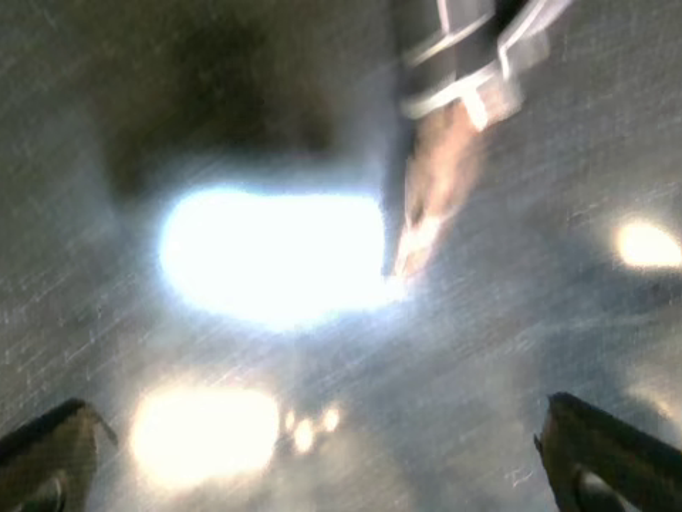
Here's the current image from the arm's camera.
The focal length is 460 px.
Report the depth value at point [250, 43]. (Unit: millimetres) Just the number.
145

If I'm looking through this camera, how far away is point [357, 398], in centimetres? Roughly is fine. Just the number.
22

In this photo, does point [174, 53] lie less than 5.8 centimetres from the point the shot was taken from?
no

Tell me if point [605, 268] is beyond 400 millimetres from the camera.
no

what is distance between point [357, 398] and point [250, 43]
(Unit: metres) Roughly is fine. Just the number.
0.16

